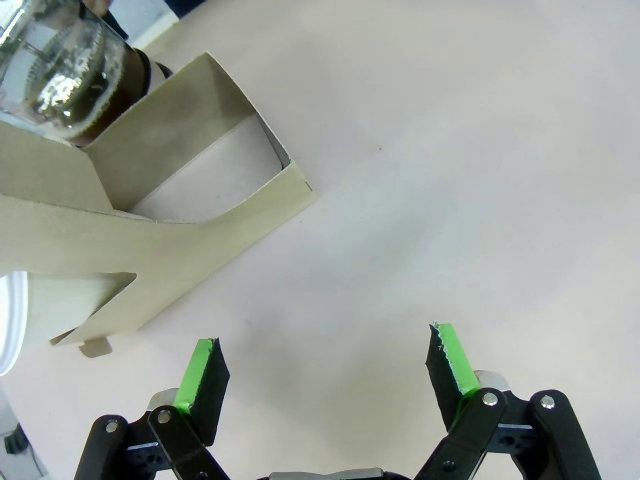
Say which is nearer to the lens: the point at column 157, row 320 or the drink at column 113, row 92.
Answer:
That's the drink at column 113, row 92.
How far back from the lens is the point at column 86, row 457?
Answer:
Approximately 7.2 cm.
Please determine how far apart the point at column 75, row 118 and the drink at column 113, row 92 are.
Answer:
It comes to 3.1 cm.
